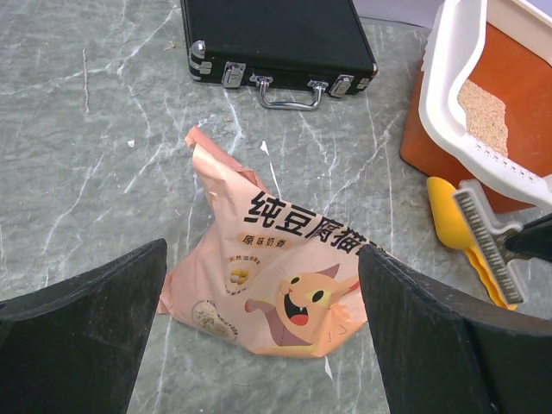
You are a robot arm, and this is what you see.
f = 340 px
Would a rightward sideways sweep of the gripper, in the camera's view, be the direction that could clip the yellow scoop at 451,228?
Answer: yes
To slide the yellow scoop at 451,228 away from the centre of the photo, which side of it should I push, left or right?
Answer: left
